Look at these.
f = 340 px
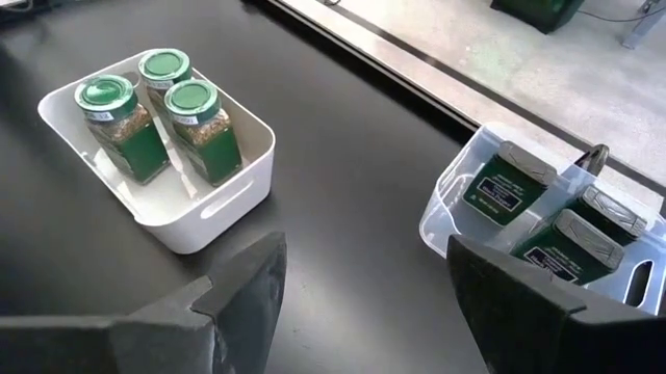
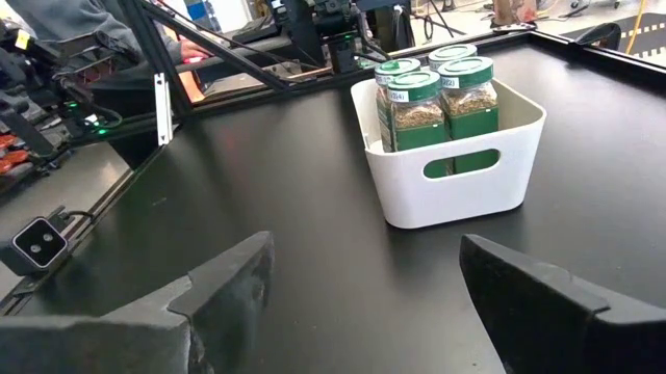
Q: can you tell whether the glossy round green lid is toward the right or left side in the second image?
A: right
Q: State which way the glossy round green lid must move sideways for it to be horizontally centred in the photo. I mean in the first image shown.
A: right
